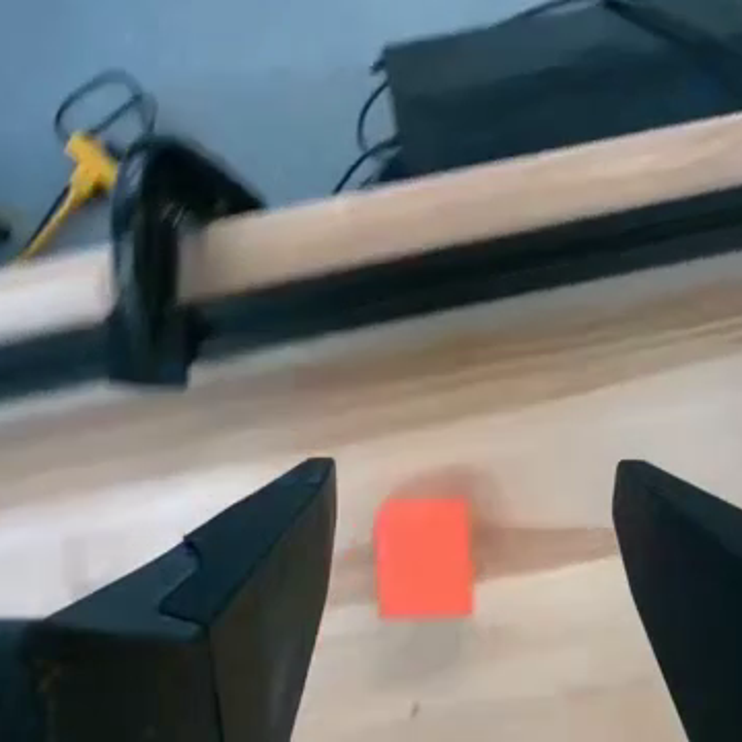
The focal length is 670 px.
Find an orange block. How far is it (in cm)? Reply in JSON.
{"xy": [425, 532], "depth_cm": 21.2}
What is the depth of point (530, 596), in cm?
23.6
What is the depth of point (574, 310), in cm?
23.2
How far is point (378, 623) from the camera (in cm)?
23.8
